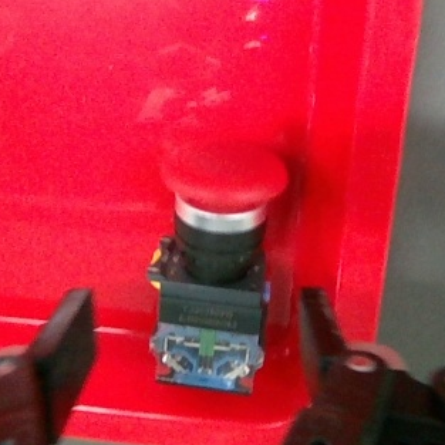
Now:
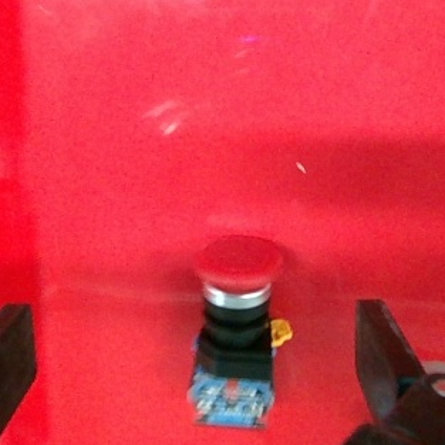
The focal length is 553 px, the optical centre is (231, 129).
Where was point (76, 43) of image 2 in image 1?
out of view
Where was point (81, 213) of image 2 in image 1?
out of view
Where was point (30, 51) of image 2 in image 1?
out of view
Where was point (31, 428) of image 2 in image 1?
out of view
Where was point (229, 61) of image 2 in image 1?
out of view
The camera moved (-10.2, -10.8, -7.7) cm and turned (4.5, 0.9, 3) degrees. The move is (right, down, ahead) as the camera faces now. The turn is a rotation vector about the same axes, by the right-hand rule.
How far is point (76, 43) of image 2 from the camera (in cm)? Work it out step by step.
In image 1: out of view, so can't triangulate
Estimated depth: about 23.9 cm
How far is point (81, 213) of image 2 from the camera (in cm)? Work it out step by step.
In image 1: out of view, so can't triangulate
Estimated depth: about 25.5 cm
